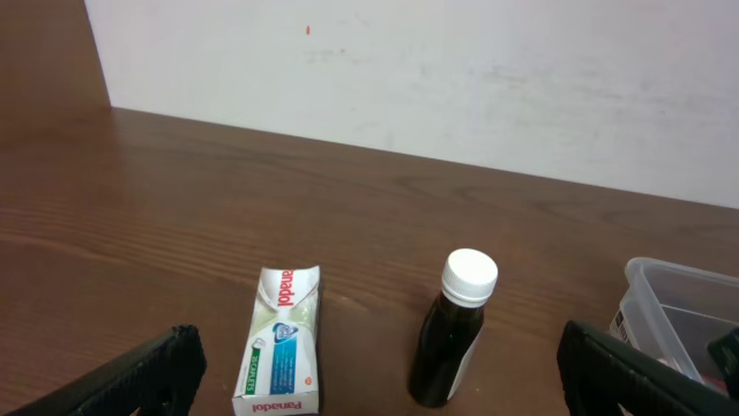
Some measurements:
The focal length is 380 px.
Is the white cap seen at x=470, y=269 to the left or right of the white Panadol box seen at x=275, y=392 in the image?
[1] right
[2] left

1

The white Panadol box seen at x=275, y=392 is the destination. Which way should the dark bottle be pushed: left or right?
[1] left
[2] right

1

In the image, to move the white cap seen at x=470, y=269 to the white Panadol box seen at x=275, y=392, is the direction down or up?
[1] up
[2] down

2

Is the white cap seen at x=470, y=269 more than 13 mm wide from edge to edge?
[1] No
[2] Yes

2

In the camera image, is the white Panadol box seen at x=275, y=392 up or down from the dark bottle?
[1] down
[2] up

1

